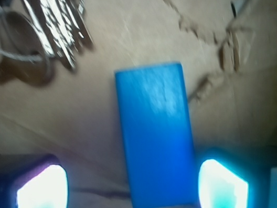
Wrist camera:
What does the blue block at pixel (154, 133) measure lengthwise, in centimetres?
6.0 cm

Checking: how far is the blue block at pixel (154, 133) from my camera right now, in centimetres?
7.3 cm

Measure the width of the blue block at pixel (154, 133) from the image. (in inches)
1.2 in

